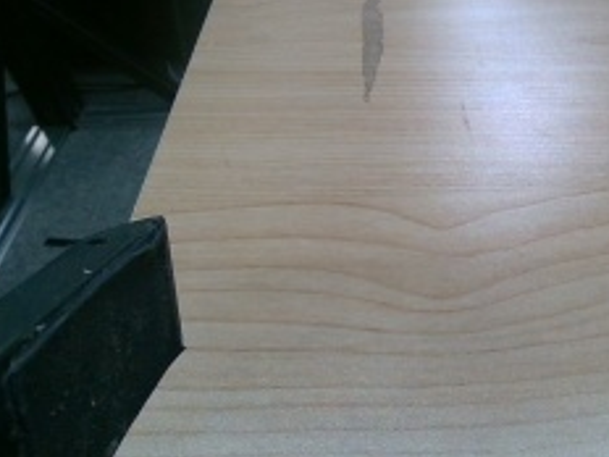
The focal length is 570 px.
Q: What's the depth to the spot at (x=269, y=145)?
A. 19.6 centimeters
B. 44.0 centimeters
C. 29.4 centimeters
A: A
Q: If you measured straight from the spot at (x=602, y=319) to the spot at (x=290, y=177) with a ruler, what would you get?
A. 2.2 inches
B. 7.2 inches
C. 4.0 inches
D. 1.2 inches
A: C
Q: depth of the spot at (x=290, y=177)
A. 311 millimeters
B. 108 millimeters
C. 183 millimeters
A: C
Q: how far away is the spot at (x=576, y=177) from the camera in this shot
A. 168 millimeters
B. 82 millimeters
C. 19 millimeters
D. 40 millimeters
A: A
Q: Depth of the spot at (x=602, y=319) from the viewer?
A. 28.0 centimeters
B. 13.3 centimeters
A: B
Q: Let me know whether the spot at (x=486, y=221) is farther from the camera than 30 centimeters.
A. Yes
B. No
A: B
